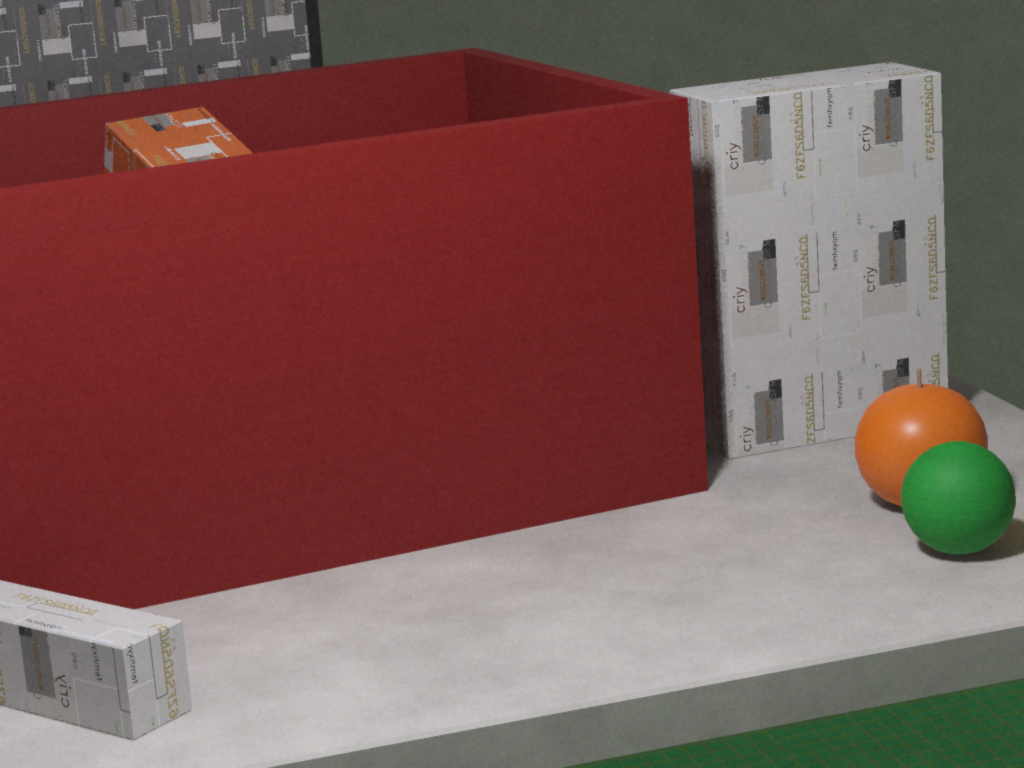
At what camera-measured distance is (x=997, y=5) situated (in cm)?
396.0

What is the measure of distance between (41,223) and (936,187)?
52.9 centimetres

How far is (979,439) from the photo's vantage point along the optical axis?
4.031ft

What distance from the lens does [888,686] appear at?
3.528 feet

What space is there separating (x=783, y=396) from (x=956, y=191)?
9.190 ft

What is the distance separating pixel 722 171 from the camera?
1315 millimetres

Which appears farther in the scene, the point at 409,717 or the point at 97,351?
the point at 97,351

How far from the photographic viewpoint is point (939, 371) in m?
1.392

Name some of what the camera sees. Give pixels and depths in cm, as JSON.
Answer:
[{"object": "box", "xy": [816, 249], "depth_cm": 134.6}]

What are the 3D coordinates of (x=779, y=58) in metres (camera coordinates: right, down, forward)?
(0.470, -0.571, 4.121)

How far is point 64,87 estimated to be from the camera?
1.624 m

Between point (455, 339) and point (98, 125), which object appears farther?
point (98, 125)

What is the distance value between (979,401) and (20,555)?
1.973 feet

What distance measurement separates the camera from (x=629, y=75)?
166.52 inches

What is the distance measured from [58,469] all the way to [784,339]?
43.3cm

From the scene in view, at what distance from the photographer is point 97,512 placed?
1170 millimetres

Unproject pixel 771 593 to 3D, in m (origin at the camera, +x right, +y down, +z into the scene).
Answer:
(0.127, 0.102, 1.146)

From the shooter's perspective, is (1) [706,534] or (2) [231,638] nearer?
(2) [231,638]
